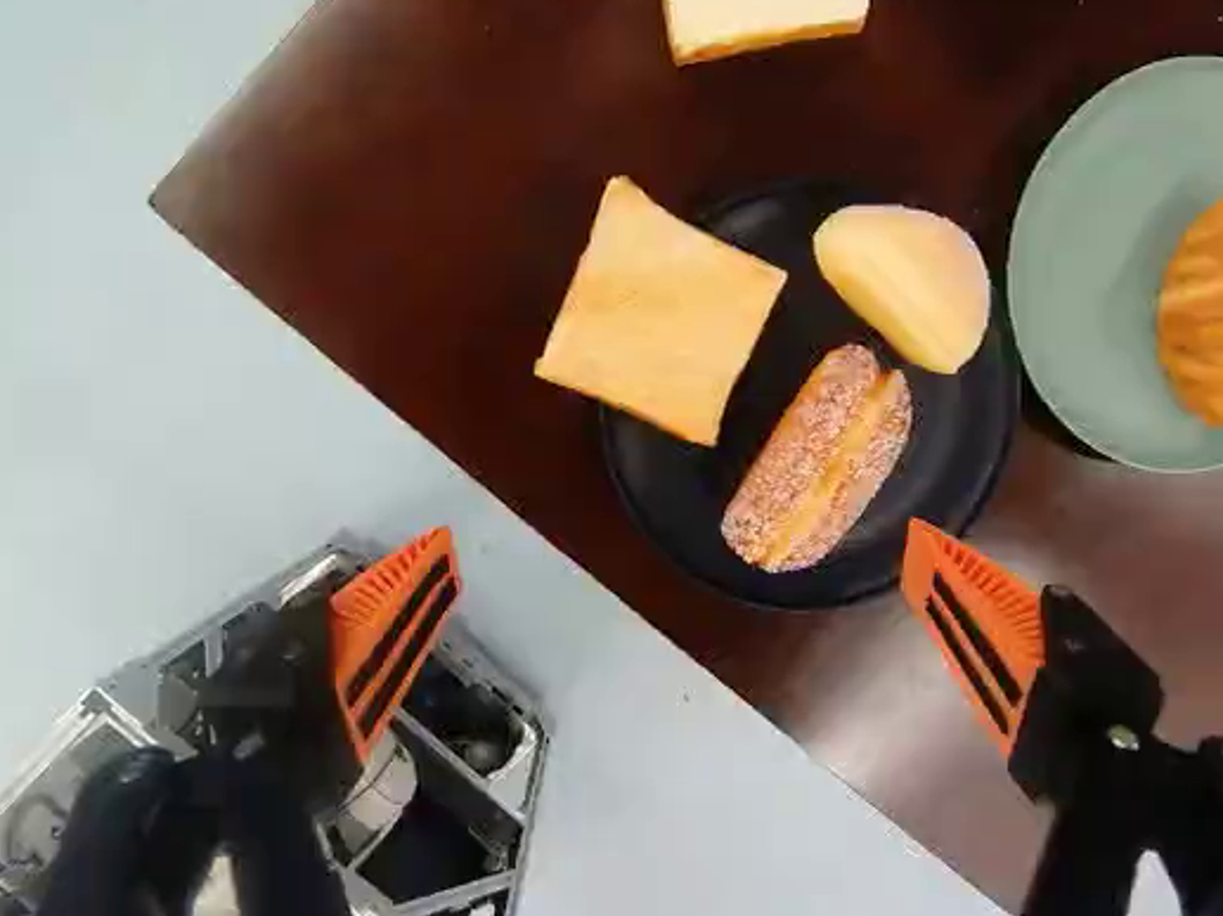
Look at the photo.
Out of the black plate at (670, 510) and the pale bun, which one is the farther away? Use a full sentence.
Looking at the black plate at (670, 510) and the pale bun, the one further back is the black plate.
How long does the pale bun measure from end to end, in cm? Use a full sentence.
Measured end to end, the pale bun is approximately 10.2 centimeters.
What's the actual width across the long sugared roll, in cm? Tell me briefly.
In reality, the long sugared roll is 6.4 centimeters wide.
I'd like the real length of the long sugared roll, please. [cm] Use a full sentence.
Tip to tip, the long sugared roll measures about 13.0 centimeters.
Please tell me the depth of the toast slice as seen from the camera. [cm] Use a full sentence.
The camera is separated from the toast slice by 30.6 centimeters.
